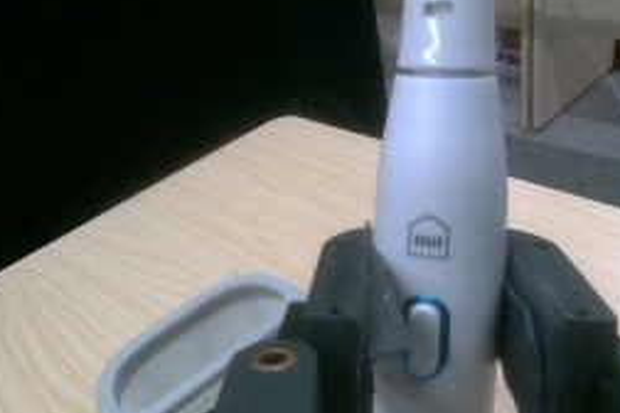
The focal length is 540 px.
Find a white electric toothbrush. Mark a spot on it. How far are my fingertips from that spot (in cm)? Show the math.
Where the fingertips would meet: pixel (427, 267), depth ≈ 11.2 cm
White electric toothbrush: pixel (439, 229), depth ≈ 8.5 cm
Forward = object depth - fingertip depth = 8.5 - 11.2 = -2.7 cm
Right of the fingertips ≈ 0.0 cm
Down from the fingertips ≈ -0.7 cm
Total distance = sqrt(forward^2 + right^2 + down^2) = sqrt((-2.7)^2 + 0.0^2 + (-0.7)^2) = 2.8 cm
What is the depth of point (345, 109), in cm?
132.5
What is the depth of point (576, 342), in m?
0.072
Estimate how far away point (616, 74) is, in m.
2.035
